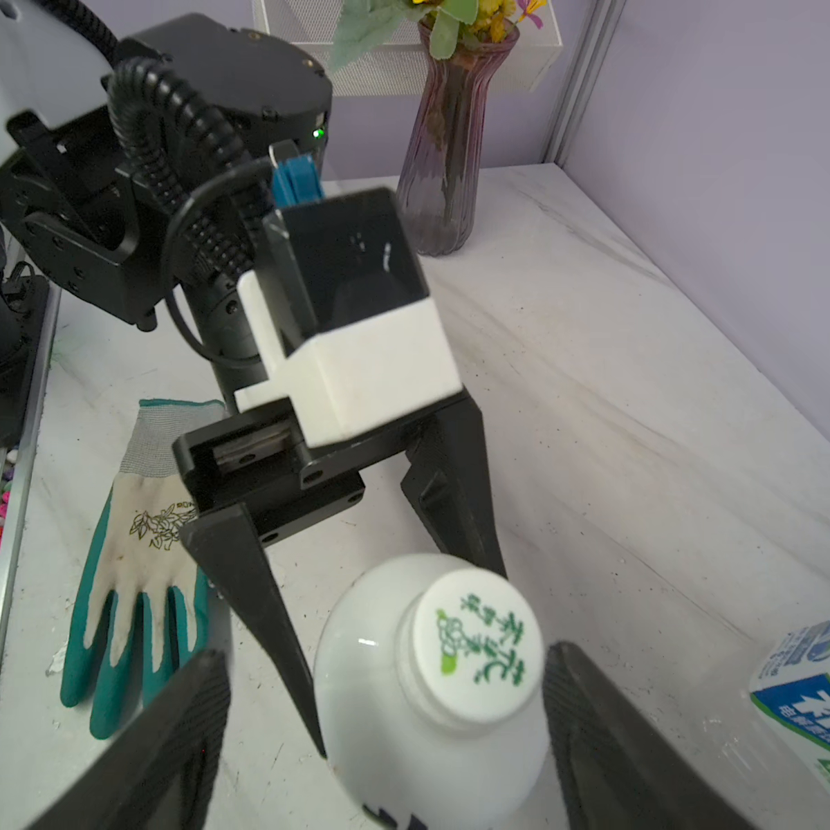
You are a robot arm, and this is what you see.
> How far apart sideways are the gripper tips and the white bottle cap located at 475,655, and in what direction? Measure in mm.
19 right
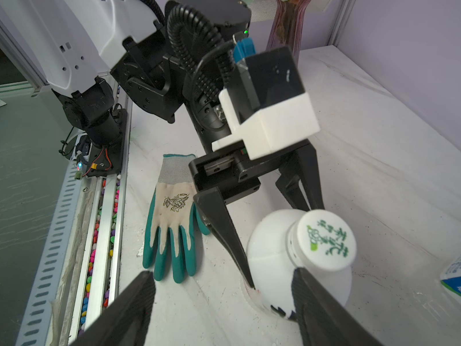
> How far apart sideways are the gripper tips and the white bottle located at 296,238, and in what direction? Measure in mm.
39 right
